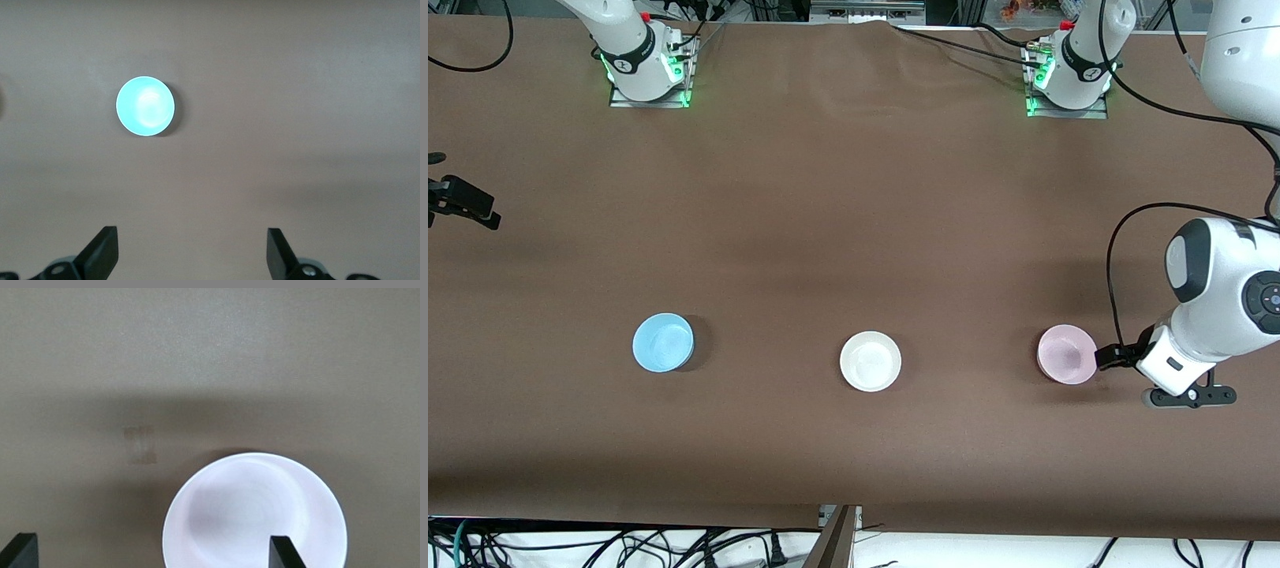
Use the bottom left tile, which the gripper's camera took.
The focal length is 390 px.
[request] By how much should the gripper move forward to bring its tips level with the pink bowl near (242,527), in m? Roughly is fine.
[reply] I'd say 0.13 meters.
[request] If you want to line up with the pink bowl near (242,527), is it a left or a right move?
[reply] Right for the pink bowl near (242,527).
